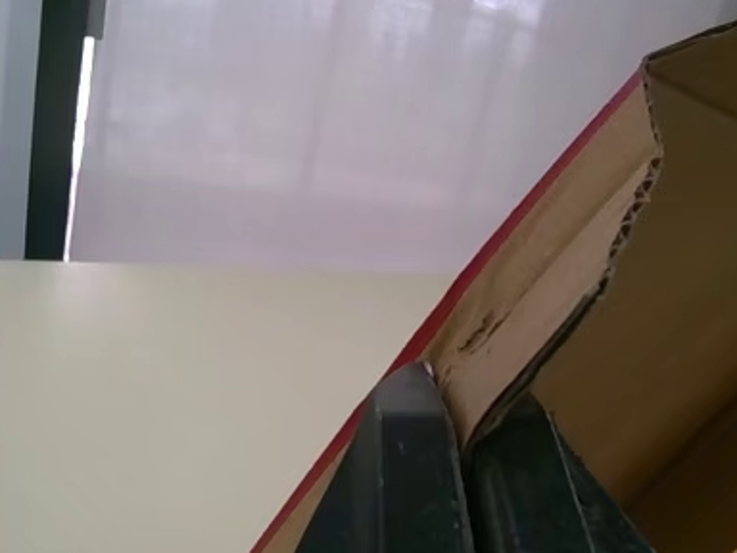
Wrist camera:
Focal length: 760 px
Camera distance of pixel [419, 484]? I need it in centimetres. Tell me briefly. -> Its depth is about 6.5 centimetres.
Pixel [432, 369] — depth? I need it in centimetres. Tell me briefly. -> Pixel [432, 369] sits about 9.0 centimetres away.
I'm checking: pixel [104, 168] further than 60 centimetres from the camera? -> Yes.
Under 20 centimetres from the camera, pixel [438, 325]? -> Yes.
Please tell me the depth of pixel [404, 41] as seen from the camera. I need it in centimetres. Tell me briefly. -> Roughly 83.7 centimetres.
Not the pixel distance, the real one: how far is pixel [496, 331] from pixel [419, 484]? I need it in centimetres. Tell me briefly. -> Roughly 2.2 centimetres in a straight line.
